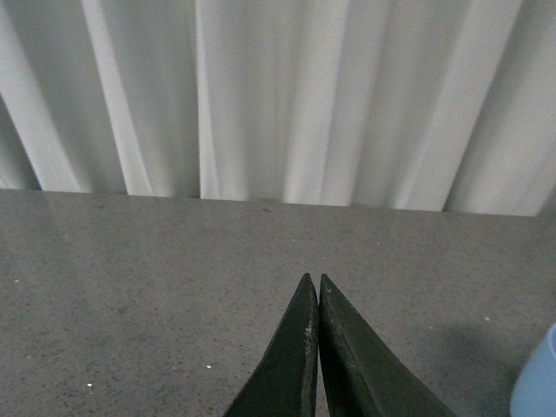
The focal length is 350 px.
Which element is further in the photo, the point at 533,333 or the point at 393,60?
the point at 393,60

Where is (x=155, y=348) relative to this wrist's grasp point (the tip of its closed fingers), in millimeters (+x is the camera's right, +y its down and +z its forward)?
(-141, 126, 273)

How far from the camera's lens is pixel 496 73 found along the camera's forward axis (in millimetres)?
492

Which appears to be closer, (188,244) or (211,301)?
(211,301)

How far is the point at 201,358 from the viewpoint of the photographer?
0.37 m

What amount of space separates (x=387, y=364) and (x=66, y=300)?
0.46 m

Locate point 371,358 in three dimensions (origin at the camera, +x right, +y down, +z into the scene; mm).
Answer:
(18, 28, 67)

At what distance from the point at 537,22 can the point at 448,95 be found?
0.428 ft

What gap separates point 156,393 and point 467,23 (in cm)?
55.9

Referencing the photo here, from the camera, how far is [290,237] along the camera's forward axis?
0.56 m

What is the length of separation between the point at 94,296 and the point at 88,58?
34.9cm

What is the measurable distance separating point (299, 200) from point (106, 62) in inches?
14.56

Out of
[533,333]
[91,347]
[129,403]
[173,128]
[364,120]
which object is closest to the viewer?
[129,403]

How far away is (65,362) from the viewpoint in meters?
0.35

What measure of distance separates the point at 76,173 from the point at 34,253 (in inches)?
6.96

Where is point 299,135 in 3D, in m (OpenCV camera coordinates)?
(0.035, -0.125, 0.558)

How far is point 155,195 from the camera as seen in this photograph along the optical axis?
0.64m

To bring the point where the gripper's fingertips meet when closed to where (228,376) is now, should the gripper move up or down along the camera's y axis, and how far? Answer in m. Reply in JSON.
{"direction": "down", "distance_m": 0.145}

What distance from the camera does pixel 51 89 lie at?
1.738ft

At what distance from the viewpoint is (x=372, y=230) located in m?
0.58

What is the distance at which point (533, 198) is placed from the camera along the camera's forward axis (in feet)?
2.00

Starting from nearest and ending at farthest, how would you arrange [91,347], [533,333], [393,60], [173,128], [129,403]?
1. [129,403]
2. [91,347]
3. [533,333]
4. [393,60]
5. [173,128]

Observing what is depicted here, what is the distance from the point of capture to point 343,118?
1.752 ft

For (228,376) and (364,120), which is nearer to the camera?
(228,376)

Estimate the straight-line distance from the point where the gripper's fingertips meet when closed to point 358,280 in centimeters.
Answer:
39.6

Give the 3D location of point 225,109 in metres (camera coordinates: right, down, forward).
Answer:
(-0.079, -0.157, 0.524)

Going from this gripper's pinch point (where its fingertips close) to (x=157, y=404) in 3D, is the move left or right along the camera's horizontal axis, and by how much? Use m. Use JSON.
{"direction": "left", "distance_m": 0.122}
